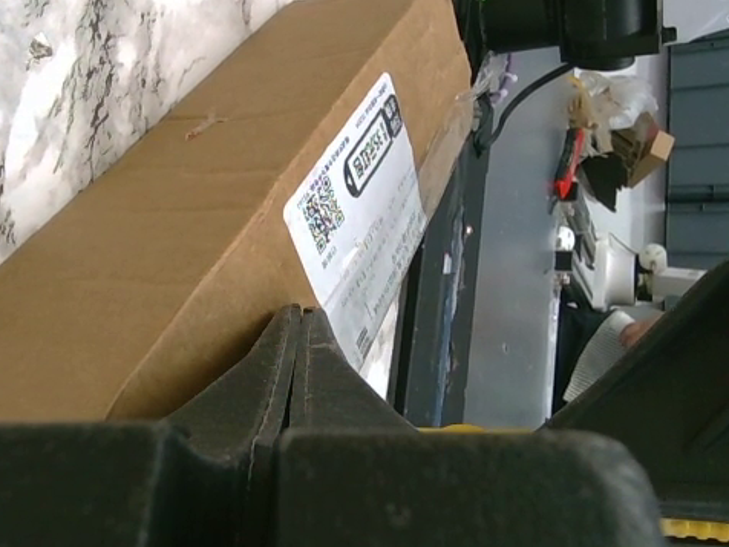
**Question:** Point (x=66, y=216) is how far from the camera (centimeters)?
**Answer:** 16.2cm

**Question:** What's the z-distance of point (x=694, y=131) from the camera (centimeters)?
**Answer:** 232.4cm

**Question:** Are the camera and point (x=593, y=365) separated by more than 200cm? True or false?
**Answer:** false

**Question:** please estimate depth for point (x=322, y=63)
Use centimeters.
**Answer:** 19.2cm

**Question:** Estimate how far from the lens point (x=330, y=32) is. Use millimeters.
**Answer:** 213mm

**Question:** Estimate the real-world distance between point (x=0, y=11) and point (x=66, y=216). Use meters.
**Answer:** 0.056m

